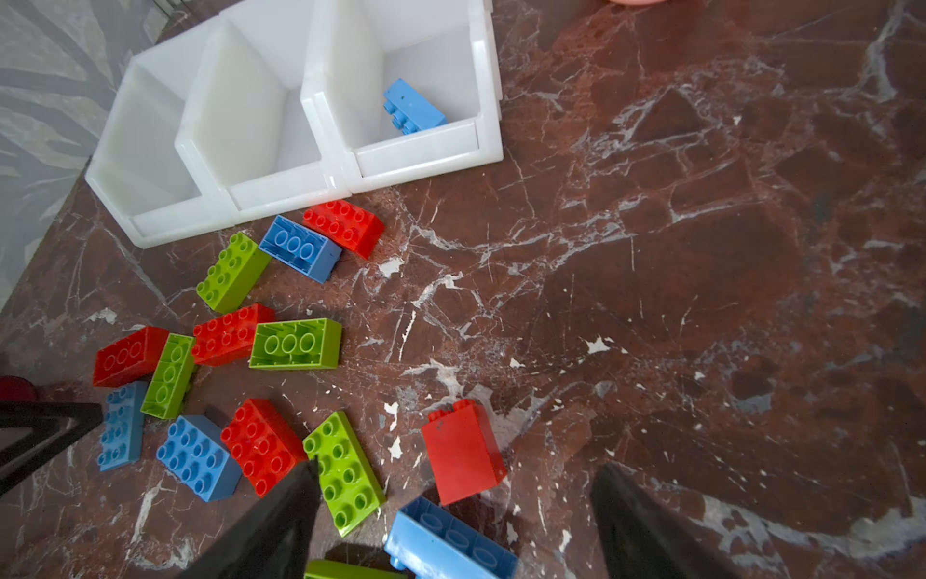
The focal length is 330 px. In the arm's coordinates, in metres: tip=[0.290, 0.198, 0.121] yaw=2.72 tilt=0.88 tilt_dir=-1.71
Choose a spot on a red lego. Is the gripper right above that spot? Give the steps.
Red lego: pixel (464, 455)
Where the gripper would land: (505, 451)
Gap right in the image ≈ -0.017 m
Gap up in the image ≈ -0.001 m
Image right, in the arm's axes = (cos(yaw), sin(yaw)) = (cos(2.72), sin(2.72)) = (-0.912, 0.409)
Image up, in the arm's axes = (-sin(yaw), cos(yaw)) = (-0.409, -0.912)
Move = gap right × image right + gap up × image up = -0.017 × (-0.912, 0.409) + (-0.001) × (-0.409, -0.912) = (0.016, -0.006) m
New position = tip + move = (0.290, 0.198) + (0.016, -0.006) = (0.306, 0.192) m
Length of the move = √(0.016² + (-0.006)²) = 0.017 m
Lined up (within 0.02 m)? 0.017 < 0.02, so yes
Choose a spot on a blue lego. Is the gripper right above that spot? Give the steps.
Blue lego: pixel (416, 115)
Where the gripper would land: (505, 451)
Gap right in the image ≈ -0.048 m
Gap up in the image ≈ 0.220 m
Image right, in the arm's axes = (cos(yaw), sin(yaw)) = (cos(2.72), sin(2.72)) = (-0.912, 0.409)
Image up, in the arm's axes = (-sin(yaw), cos(yaw)) = (-0.409, -0.912)
Move = gap right × image right + gap up × image up = -0.048 × (-0.912, 0.409) + 0.220 × (-0.409, -0.912) = (-0.046, -0.220) m
New position = tip + move = (0.290, 0.198) + (-0.046, -0.220) = (0.244, -0.022) m
Length of the move = √((-0.046)² + (-0.220)²) = 0.225 m
Lined up (within 0.02 m)? 0.225 ≥ 0.02, so no
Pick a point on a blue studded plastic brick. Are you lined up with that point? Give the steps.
Blue studded plastic brick: pixel (194, 453)
Where the gripper would land: (505, 451)
Gap right in the image ≈ -0.223 m
Gap up in the image ≈ -0.005 m
Image right, in the arm's axes = (cos(yaw), sin(yaw)) = (cos(2.72), sin(2.72)) = (-0.912, 0.409)
Image up, in the arm's axes = (-sin(yaw), cos(yaw)) = (-0.409, -0.912)
Move = gap right × image right + gap up × image up = -0.223 × (-0.912, 0.409) + (-0.005) × (-0.409, -0.912) = (0.205, -0.087) m
New position = tip + move = (0.290, 0.198) + (0.205, -0.087) = (0.495, 0.111) m
Length of the move = √(0.205² + (-0.087)²) = 0.223 m
Lined up (within 0.02 m)? 0.223 ≥ 0.02, so no
